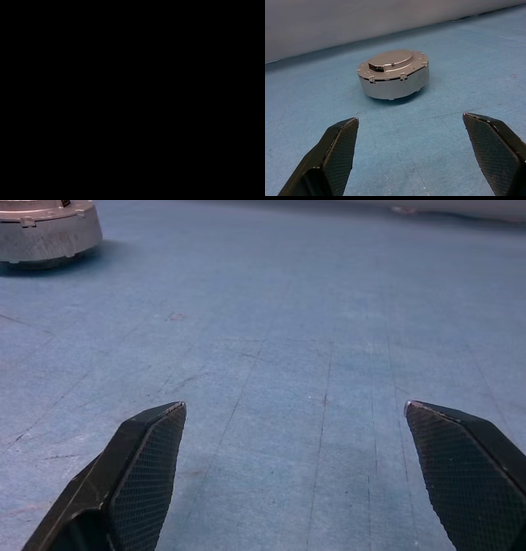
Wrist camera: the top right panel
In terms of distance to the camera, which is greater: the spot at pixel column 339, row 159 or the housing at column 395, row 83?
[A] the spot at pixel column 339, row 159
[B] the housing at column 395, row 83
B
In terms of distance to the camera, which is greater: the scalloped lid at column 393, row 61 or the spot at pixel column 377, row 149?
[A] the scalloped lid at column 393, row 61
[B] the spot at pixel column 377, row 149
A
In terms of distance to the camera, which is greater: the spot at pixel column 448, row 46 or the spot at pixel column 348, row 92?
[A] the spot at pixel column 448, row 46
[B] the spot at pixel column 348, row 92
A
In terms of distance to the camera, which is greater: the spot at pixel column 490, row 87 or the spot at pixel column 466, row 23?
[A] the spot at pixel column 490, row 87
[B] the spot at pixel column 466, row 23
B
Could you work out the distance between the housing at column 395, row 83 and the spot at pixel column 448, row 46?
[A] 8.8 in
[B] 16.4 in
A
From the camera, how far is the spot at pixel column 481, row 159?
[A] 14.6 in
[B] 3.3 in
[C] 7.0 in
B
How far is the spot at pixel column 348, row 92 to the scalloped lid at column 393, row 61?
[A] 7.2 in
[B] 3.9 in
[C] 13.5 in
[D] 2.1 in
B
